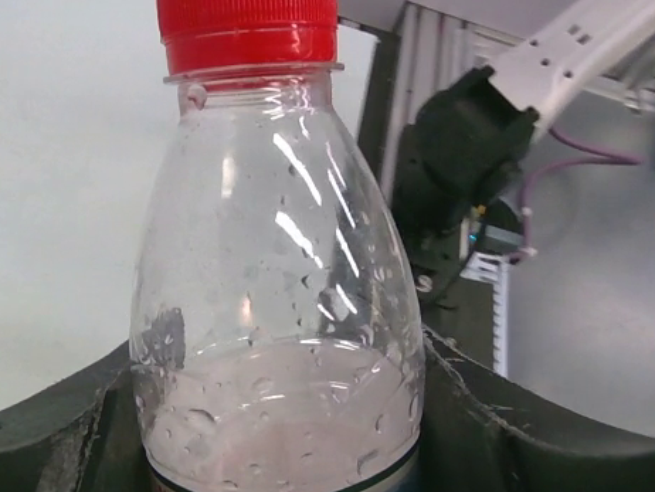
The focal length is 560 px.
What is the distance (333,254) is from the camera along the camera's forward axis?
9.4 centimetres

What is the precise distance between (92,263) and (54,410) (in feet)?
1.235

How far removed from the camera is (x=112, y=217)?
455 mm

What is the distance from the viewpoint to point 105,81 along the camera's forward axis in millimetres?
527

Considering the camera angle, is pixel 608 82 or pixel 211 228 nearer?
pixel 211 228

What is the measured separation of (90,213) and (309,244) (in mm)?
409

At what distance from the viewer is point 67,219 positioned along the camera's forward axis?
0.443 meters

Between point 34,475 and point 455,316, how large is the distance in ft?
1.472

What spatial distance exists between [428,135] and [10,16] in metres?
0.435

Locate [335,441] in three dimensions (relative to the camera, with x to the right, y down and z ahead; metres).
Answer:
(0.001, 0.033, 0.092)

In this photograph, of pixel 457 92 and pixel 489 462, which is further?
pixel 457 92

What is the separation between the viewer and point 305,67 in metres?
0.095

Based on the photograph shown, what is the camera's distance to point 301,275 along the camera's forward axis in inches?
3.59

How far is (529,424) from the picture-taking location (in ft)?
0.257

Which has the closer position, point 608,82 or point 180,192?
point 180,192

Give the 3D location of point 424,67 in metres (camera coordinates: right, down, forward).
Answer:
(0.111, -0.205, 0.649)

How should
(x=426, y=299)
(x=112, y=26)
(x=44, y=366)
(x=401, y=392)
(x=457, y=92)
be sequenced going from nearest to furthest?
(x=401, y=392) < (x=44, y=366) < (x=457, y=92) < (x=426, y=299) < (x=112, y=26)

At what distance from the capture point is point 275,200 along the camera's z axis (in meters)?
0.091

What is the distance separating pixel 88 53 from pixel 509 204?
0.448 meters

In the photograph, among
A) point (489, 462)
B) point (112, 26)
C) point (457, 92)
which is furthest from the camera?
point (112, 26)

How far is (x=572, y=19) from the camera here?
40.4cm

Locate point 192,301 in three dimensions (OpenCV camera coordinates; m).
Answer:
(-0.022, 0.009, 0.090)

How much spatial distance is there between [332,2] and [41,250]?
1.302ft
